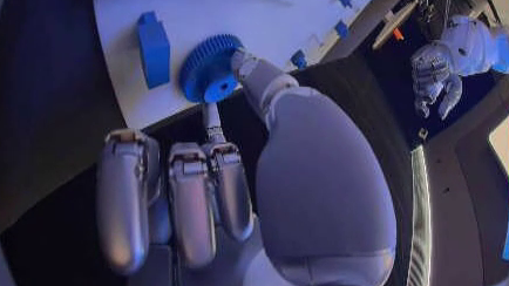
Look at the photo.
Does moving the small blue block located at <154, 49> to where the blue gear is mean moving it farther from the camera or closer to the camera?
Options: closer | farther
farther
Left or right: in which direction does the small blue block located at <154, 49> need to move to be horizontally centred, with the camera kept still?
Options: left | right
right
